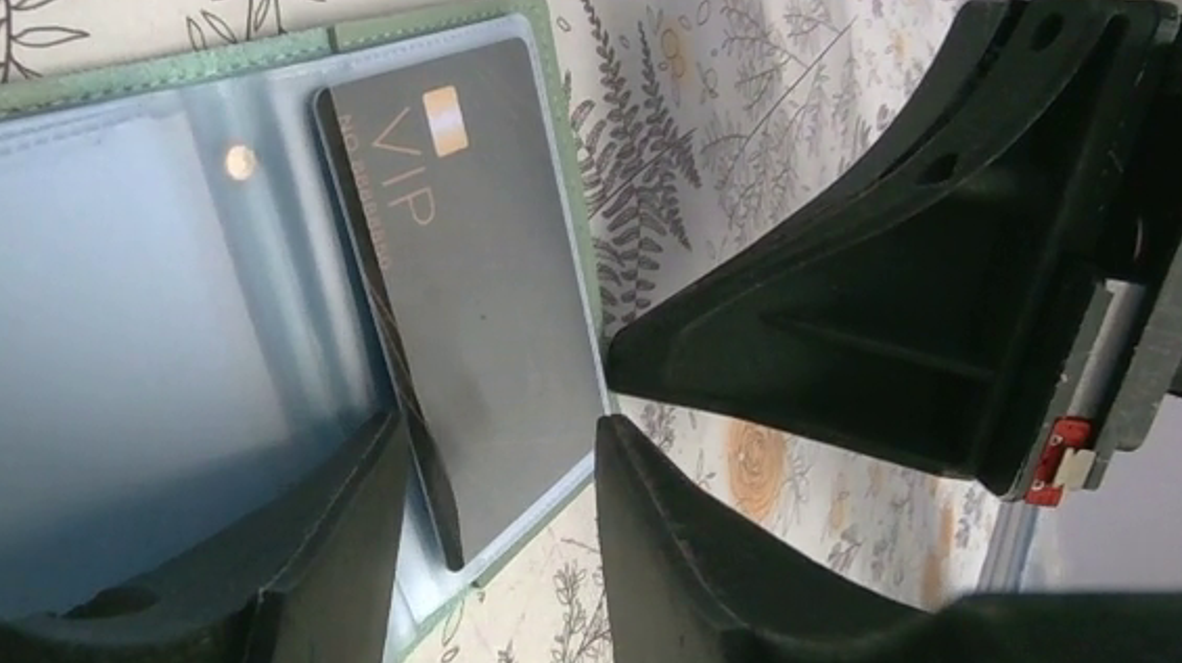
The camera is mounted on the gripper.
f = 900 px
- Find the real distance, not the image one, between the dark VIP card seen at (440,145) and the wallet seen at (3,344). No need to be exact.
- Around 7 cm, point to point.
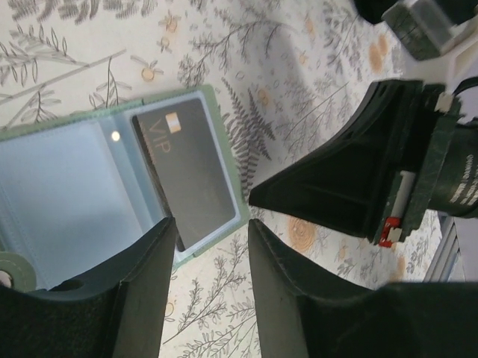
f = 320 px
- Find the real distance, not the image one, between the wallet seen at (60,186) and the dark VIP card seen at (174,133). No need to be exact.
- Around 7 cm, point to point.
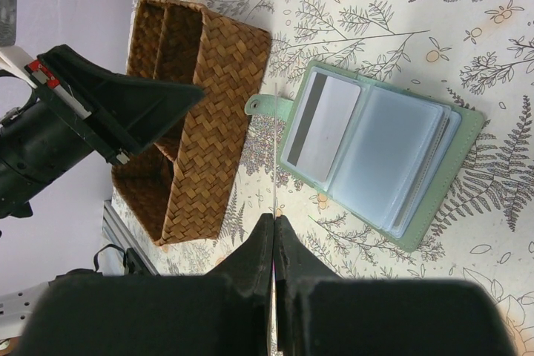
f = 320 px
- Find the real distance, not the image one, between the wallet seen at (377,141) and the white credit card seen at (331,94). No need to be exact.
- Around 6 cm, point to point.
